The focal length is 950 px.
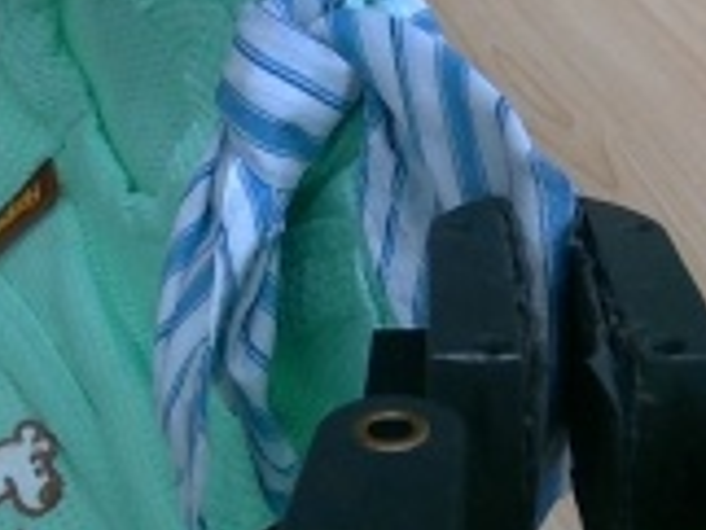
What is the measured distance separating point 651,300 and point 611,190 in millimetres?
212

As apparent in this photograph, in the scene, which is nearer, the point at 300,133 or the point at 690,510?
the point at 690,510

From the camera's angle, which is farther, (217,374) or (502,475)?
(217,374)

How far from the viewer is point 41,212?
8.87 inches

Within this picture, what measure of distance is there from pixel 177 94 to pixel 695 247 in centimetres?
18.3

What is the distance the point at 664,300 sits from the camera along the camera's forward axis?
8.1 centimetres

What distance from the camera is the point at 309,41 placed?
10.2 cm

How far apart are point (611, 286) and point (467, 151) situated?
2.1cm

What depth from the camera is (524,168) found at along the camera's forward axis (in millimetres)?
91

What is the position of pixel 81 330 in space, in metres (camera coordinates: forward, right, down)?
(0.220, -0.060, 0.014)

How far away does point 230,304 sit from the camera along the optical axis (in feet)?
0.336

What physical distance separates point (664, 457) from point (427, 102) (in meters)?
0.042

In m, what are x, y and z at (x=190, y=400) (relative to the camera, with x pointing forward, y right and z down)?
(0.102, -0.016, 0.014)

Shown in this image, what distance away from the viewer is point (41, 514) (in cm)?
21.7

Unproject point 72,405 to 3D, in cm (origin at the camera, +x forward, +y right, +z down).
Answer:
(22.4, -6.2, 3.1)

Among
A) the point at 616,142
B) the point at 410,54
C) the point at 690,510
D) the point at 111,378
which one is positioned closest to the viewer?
the point at 690,510

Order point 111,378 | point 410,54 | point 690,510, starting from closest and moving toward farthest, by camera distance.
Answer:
point 690,510 → point 410,54 → point 111,378

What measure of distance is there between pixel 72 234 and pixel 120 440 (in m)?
0.047

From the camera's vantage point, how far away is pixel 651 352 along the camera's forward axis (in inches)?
2.91

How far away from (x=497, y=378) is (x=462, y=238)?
0.017m

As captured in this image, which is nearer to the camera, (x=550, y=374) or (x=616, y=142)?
(x=550, y=374)

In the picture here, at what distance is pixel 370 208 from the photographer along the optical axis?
10.3cm

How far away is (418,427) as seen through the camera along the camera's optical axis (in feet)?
0.235
